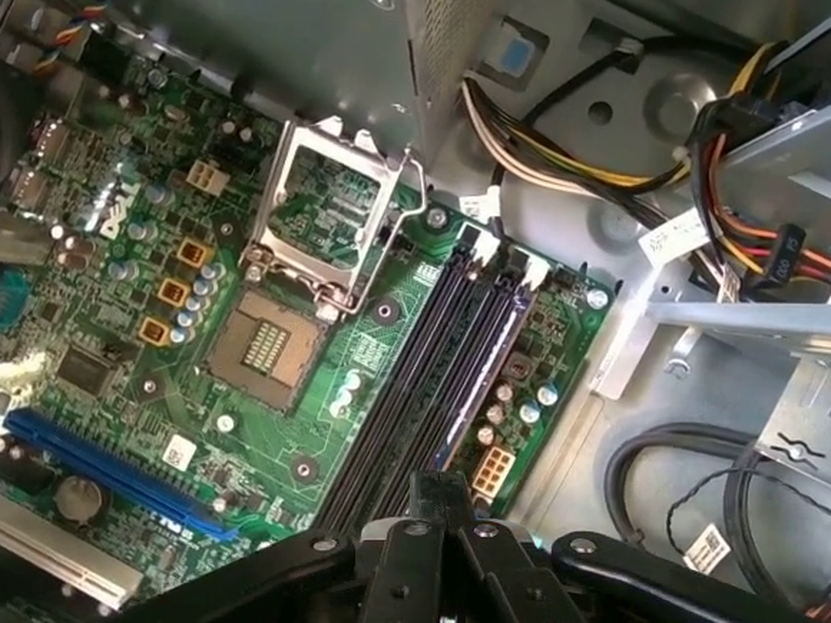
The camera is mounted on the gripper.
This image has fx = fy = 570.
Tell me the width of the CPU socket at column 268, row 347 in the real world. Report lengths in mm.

My estimate is 40 mm.

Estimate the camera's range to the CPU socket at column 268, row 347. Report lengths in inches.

Roughly 9.3 in from the viewpoint.

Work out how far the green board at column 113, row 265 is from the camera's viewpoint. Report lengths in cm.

Maybe 23.0 cm.

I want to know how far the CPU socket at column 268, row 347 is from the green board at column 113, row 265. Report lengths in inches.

Straight line: 2.8 in.

